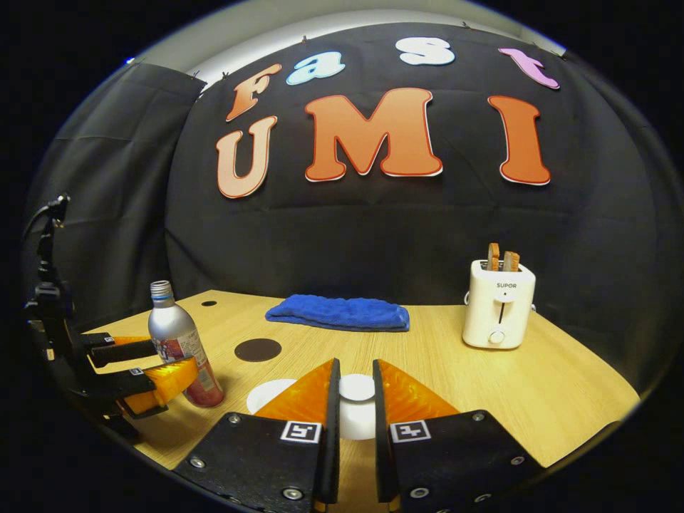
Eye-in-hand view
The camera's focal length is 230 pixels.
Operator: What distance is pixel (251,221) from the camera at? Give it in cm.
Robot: Roughly 69.6 cm.
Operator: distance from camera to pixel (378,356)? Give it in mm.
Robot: 366 mm, roughly.
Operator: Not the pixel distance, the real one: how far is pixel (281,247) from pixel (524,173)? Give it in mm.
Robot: Estimated: 712 mm.
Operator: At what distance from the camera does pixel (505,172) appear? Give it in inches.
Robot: It's 15.7 in away.
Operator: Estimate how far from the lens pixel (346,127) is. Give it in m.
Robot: It's about 0.536 m away.
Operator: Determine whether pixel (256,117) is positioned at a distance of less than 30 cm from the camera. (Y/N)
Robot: N
